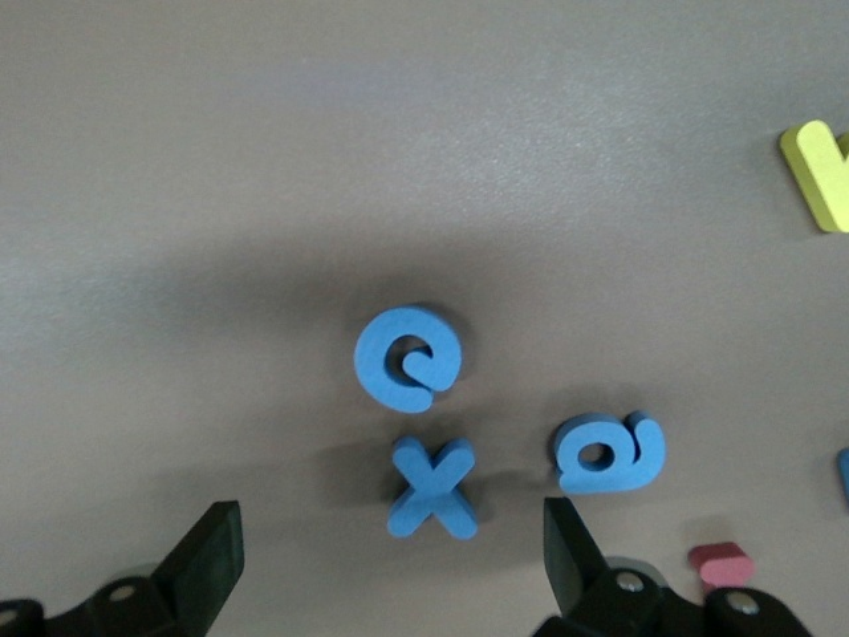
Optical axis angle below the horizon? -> 80 deg.
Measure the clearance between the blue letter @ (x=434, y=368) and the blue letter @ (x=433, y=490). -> 0.9 centimeters.
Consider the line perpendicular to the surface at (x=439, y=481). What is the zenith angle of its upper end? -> 1 deg.
